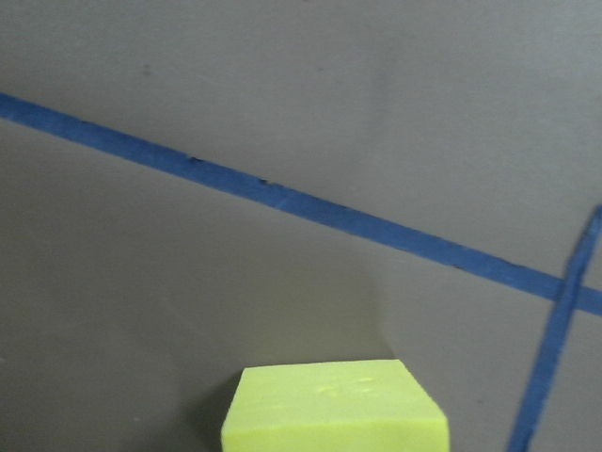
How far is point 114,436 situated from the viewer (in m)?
0.17

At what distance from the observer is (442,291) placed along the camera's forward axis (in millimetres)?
179

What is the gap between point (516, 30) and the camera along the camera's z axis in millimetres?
183

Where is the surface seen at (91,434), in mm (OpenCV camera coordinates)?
(-84, 83, 175)

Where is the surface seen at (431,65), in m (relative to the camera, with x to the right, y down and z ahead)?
(0.054, -0.068, 0.182)

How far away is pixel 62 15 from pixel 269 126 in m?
0.10

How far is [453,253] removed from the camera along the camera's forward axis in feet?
0.59

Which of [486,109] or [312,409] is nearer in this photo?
[312,409]

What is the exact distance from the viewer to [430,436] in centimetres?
11.7

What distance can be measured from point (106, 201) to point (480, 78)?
0.531ft

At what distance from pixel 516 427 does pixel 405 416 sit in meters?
0.09

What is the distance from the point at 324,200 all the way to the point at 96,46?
0.11 metres

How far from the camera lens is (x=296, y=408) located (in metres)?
0.13

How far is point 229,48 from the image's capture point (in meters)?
0.18

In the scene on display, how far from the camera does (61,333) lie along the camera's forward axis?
0.18 metres

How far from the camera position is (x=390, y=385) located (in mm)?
145

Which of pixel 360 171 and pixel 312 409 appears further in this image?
pixel 360 171

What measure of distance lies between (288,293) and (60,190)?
102 millimetres

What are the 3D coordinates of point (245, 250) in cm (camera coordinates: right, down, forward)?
(-2.3, 0.9, 17.8)

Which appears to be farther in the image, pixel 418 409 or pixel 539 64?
pixel 539 64

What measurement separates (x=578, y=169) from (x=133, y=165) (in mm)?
184
